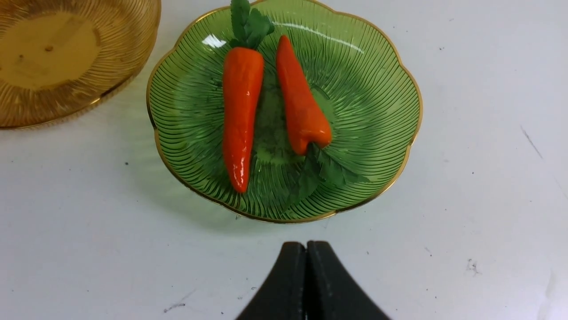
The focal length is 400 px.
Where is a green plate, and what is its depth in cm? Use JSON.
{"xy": [376, 102], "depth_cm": 41.0}
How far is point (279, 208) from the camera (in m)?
0.342
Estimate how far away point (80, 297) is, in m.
0.321
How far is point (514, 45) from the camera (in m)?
0.472
